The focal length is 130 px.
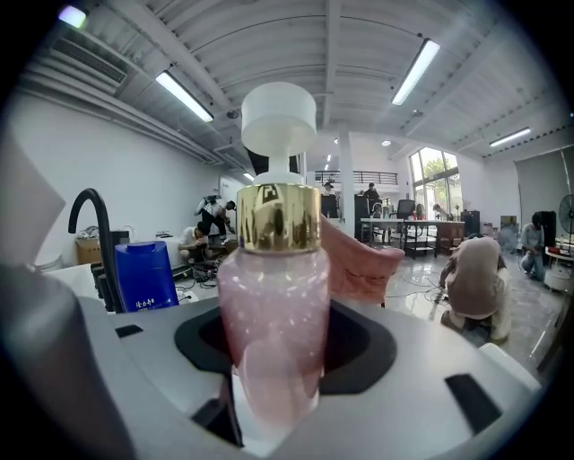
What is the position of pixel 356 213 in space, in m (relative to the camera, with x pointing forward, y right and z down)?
(2.666, 1.481, -0.277)

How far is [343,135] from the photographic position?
7.956ft

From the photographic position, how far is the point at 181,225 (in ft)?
9.336

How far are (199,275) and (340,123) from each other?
3.825 m

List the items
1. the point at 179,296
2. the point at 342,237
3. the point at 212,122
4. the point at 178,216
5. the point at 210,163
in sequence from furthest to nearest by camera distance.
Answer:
the point at 210,163 > the point at 178,216 > the point at 212,122 > the point at 179,296 > the point at 342,237

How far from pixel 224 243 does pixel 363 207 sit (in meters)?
3.291

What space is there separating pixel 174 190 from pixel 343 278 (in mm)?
3709

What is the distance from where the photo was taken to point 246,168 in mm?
4600

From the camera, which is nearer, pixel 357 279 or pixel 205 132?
pixel 357 279

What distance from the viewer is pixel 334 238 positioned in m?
0.611

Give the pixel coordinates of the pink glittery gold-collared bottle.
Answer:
[273,305]

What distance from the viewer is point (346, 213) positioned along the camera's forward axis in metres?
2.458

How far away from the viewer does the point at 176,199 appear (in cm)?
267.5

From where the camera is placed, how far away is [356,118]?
2.241 metres

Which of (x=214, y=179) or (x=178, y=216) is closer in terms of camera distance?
(x=178, y=216)

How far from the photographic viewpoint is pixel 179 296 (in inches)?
42.61

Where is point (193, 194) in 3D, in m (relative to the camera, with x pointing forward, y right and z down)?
(3.209, -2.551, -0.872)

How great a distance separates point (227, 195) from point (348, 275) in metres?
4.929
